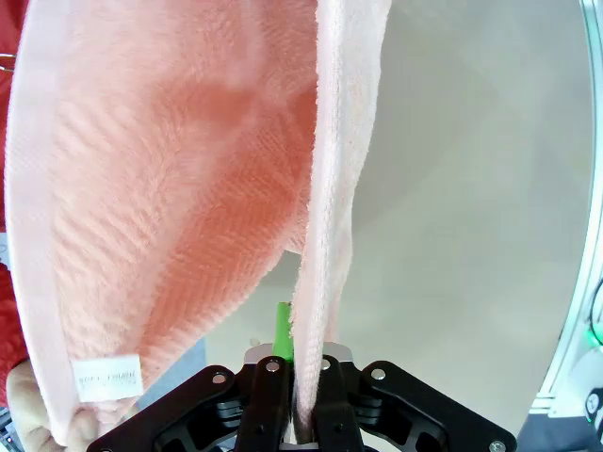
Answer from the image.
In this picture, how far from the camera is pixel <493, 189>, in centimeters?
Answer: Looks like 40.4cm.
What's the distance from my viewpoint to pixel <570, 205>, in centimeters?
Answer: I'd say 36.9cm.
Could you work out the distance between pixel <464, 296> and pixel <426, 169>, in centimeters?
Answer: Just about 18.7cm.
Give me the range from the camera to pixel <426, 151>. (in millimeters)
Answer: Pixel <426, 151> sits about 423mm away.
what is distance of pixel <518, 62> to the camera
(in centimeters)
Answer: Around 35.6cm.
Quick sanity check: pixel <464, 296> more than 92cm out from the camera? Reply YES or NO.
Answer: NO.
